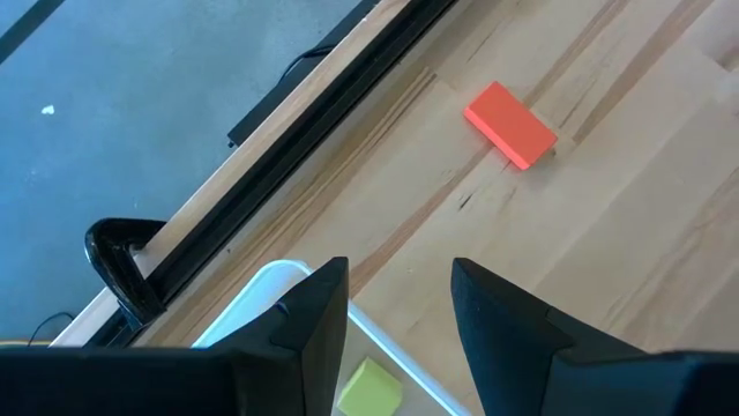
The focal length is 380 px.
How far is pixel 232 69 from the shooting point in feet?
3.97

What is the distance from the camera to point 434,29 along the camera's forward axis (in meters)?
0.29

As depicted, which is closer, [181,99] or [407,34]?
[407,34]

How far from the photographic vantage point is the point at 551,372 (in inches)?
2.37

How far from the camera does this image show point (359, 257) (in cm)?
27.3

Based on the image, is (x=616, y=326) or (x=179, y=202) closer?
(x=616, y=326)

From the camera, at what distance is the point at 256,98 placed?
1.20 meters

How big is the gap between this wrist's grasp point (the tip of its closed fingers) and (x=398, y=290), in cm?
16.4

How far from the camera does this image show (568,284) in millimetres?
262

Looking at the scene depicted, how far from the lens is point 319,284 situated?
0.09m

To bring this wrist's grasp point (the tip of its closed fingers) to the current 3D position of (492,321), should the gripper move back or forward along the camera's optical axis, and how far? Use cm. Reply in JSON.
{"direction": "back", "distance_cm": 3.0}

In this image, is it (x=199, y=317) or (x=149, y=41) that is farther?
(x=149, y=41)

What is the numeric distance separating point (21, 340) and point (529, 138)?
158.4 centimetres

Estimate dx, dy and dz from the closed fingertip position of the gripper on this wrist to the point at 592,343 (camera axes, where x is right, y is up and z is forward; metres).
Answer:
(0.026, -0.003, -0.048)

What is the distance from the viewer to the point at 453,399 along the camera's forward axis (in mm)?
252

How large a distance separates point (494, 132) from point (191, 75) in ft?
4.06

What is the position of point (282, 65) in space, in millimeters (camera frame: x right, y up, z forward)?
(-289, 470, 1201)

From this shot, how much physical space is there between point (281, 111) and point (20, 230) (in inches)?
55.90

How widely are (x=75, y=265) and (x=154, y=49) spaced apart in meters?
0.75

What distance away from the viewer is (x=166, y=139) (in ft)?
3.94

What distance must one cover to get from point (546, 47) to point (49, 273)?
1.51m

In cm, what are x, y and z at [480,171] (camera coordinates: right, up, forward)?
(8.0, 2.9, 27.4)

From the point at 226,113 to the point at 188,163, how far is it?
0.20 meters

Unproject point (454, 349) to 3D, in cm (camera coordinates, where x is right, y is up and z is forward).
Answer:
(5.8, -9.7, 26.3)

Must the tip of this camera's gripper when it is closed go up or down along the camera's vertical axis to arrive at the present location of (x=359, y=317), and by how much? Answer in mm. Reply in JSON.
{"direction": "down", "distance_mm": 44}
